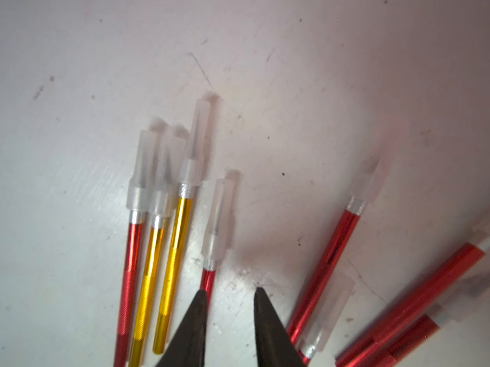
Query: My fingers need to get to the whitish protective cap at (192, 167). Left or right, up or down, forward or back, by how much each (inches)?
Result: left: 0.9 in, up: 1.7 in and forward: 1.7 in
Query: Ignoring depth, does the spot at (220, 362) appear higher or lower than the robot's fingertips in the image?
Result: lower
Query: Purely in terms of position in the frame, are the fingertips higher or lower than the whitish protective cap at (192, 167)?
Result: lower
